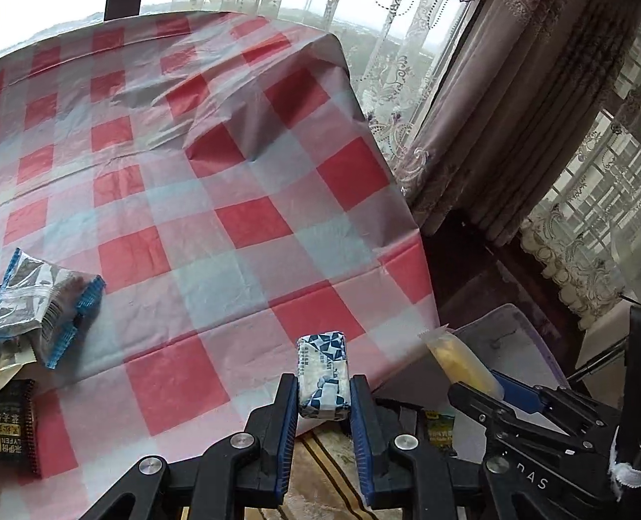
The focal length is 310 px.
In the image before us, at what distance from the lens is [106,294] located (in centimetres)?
18.9

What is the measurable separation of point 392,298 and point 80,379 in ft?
0.84

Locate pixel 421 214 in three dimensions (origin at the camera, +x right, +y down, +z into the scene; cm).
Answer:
(41.1, -19.2, 118.6)

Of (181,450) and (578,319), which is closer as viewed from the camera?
(181,450)

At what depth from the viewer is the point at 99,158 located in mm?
281

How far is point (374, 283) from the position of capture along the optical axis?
0.27 meters

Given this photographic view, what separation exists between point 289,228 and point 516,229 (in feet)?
5.17

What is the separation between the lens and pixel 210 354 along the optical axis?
0.608ft

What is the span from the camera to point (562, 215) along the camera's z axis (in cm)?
127.7

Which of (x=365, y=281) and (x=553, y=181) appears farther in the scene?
(x=553, y=181)

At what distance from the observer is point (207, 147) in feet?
1.04

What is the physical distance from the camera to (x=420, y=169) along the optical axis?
1048mm

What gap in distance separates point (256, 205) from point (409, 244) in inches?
6.01

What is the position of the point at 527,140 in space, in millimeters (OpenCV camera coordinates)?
(1040, -653, 1203)

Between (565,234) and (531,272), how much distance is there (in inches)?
12.76

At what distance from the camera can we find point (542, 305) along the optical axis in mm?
1389

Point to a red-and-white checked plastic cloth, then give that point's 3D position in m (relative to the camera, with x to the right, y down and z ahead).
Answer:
(208, 200), at (-0.108, -0.060, 0.279)

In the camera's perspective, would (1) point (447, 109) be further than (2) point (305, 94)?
Yes
